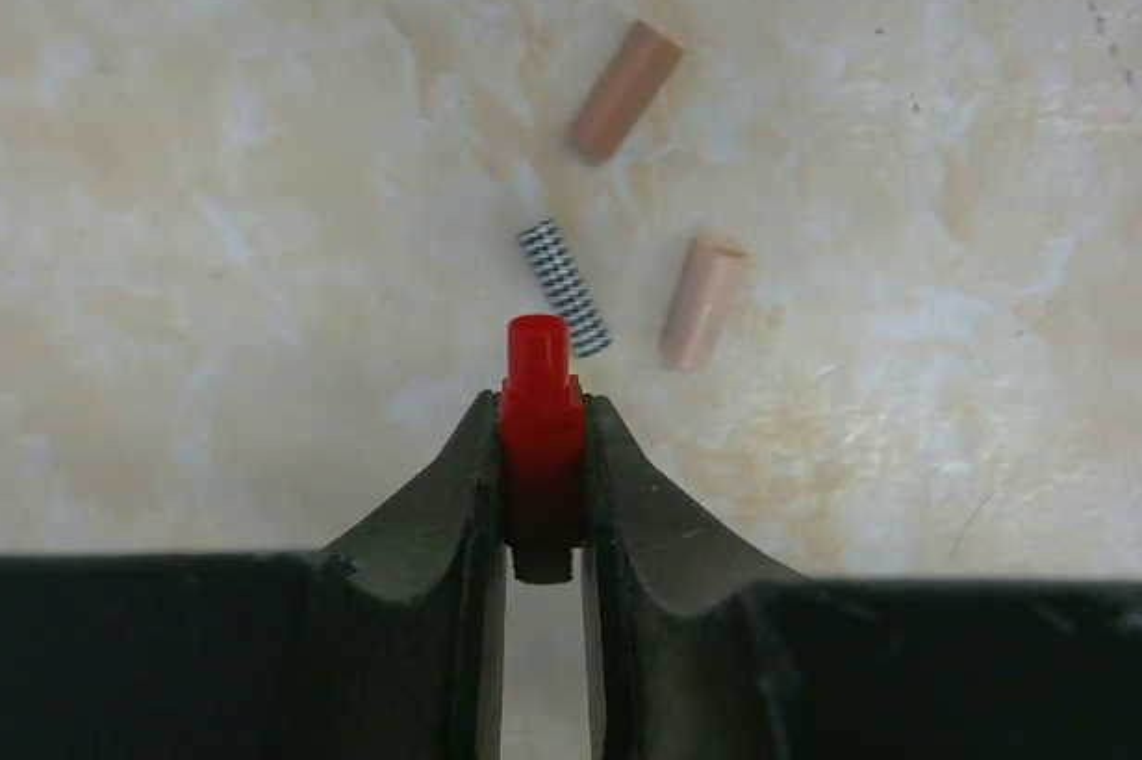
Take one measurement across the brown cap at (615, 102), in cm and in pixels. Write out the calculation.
Physical span ≈ 3.1 cm
Opposite edges: (583, 150), (662, 33)
Apparent span = √((662 - 583)² + (150 - 33)²) = 141 px
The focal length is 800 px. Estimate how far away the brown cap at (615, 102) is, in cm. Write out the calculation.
Distance from the camera = focal length · physical span / apparent span = 800 · 3.1 / 141 = 17.6 cm
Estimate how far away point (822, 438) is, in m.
0.200
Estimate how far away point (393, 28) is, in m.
0.195
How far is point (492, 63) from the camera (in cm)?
19.2
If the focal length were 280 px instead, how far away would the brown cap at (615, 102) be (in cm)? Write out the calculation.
Distance from the camera = focal length · physical span / apparent span = 280 · 3.1 / 141 = 6.2 cm
